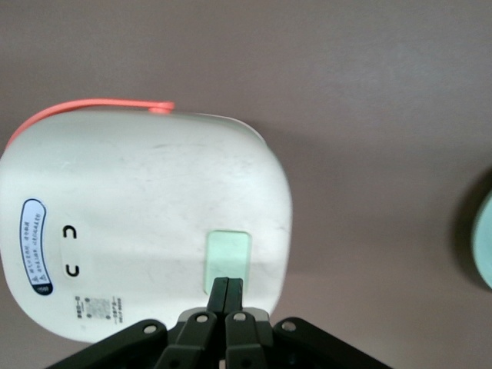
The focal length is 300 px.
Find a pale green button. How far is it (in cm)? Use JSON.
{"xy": [228, 257], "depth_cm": 17.8}
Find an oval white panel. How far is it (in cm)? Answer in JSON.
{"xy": [34, 246], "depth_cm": 17.3}
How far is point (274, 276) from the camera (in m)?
0.185
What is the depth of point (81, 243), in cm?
17.3
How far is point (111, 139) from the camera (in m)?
0.163
